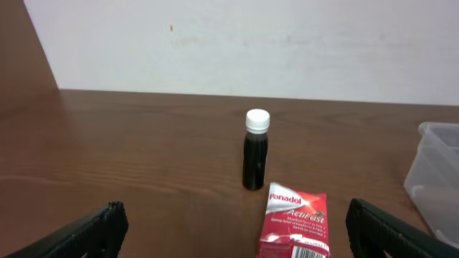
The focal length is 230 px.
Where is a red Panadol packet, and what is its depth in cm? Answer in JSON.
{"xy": [294, 239], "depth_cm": 23.1}
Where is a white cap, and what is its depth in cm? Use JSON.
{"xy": [257, 118], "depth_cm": 28.5}
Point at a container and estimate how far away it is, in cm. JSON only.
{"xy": [432, 178], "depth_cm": 27.2}
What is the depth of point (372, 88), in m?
0.582
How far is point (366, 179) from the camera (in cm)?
35.6
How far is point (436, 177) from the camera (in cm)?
26.5
